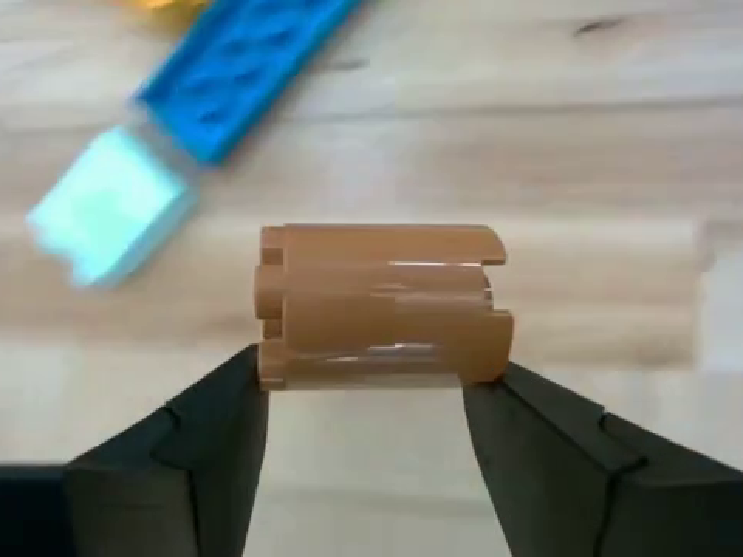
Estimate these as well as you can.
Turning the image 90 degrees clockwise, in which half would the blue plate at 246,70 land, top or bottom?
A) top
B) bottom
A
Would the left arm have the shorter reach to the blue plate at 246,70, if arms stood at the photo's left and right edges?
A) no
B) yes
B
